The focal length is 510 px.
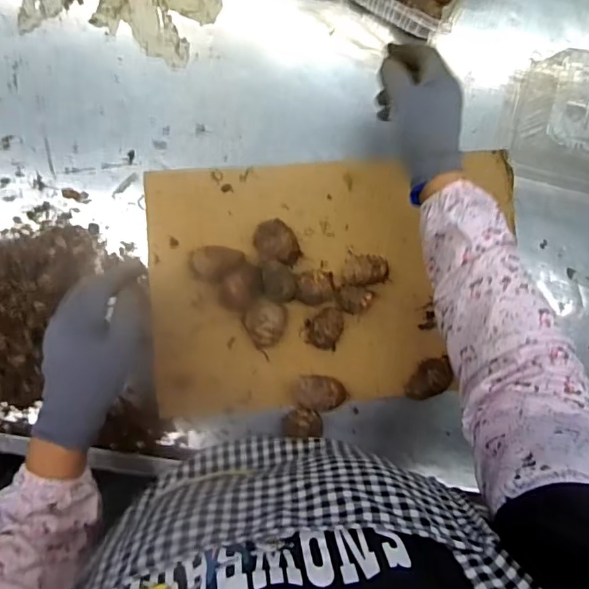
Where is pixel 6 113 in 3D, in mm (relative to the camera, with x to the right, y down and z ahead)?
(-314, -197, 551)

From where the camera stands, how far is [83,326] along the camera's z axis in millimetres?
409

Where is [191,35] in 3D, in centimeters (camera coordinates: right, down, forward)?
(-11.4, -28.7, 56.0)

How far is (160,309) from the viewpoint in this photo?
55.2cm

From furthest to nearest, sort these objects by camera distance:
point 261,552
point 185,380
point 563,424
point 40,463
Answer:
point 185,380, point 40,463, point 563,424, point 261,552

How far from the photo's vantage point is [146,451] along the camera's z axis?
0.561m

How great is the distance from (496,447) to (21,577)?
1.172 feet

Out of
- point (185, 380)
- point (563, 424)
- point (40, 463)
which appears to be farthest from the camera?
point (185, 380)

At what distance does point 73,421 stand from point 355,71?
0.456 metres

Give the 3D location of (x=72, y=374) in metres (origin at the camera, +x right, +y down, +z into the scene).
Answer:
(-0.177, 0.064, 0.404)

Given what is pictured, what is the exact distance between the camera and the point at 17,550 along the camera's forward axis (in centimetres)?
37.6

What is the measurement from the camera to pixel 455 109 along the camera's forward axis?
0.465 meters

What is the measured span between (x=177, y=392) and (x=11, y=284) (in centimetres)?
20.2

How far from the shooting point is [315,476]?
0.336 meters

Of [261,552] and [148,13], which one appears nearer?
[261,552]

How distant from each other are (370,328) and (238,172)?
0.754ft

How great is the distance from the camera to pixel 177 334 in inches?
21.83

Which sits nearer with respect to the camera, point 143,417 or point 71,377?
point 71,377

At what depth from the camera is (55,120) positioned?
553 millimetres

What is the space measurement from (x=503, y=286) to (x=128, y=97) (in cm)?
43.4

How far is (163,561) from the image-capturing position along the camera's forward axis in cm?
28.5

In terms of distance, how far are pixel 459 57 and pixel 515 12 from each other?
9.1cm

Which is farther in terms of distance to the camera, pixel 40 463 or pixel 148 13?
pixel 148 13
